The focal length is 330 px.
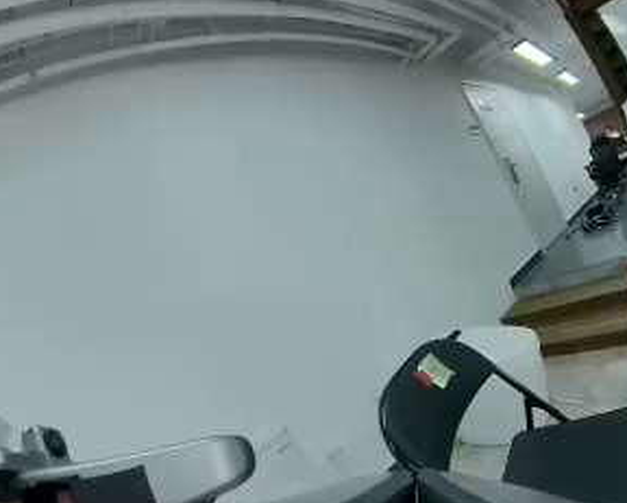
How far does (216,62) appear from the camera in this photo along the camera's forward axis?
1.960 m

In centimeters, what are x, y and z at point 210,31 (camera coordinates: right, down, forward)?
(-65.4, -128.1, 185.9)

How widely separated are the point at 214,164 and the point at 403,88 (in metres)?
1.896

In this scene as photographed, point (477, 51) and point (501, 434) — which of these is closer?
point (501, 434)

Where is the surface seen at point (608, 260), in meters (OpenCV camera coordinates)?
(2.096, -0.019, 1.774)

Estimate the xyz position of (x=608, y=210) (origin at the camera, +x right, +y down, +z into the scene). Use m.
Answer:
(3.253, -0.623, 2.798)

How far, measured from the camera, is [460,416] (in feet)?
2.080

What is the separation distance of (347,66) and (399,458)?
2.700 m

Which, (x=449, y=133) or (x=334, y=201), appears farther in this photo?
(x=449, y=133)

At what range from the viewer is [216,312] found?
1453mm

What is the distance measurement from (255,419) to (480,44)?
13.927ft

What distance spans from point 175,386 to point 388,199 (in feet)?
5.371

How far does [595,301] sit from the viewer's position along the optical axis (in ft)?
5.236

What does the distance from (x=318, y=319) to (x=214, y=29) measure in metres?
1.755

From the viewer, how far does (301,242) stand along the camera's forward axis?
1760mm

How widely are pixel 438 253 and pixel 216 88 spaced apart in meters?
1.735

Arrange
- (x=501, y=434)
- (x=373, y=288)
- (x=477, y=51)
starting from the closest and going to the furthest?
(x=501, y=434) → (x=373, y=288) → (x=477, y=51)

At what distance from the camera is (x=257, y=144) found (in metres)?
1.874

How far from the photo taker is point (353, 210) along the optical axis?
199.1 centimetres

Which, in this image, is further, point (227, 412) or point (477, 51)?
point (477, 51)

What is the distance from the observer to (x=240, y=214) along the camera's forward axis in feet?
5.519

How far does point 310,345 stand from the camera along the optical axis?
156.0cm

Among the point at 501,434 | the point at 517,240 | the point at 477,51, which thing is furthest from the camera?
the point at 477,51
